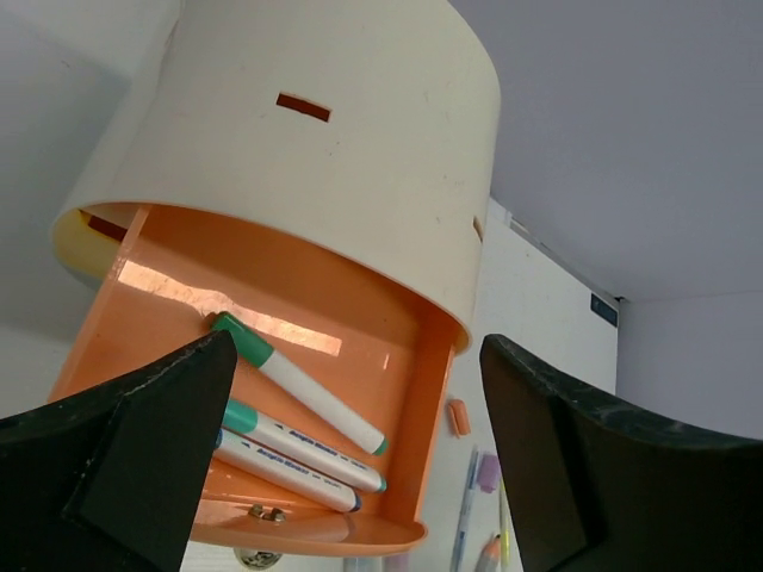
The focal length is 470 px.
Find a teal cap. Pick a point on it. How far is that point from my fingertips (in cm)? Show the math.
Where the fingertips would meet: pixel (355, 343), depth ≈ 14.9 cm
Teal cap: pixel (253, 348), depth ≈ 22.1 cm
Forward = object depth − fingertip depth = 22.1 − 14.9 = 7.2 cm
Right of the fingertips ≈ -5.1 cm
Down from the fingertips ≈ 1.1 cm
Straight-line distance = √(forward² + right² + down²) = √(7.2² + (-5.1)² + 1.1²) = 8.9 cm
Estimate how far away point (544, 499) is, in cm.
9.6
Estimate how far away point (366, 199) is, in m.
0.191
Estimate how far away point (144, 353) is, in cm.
19.8
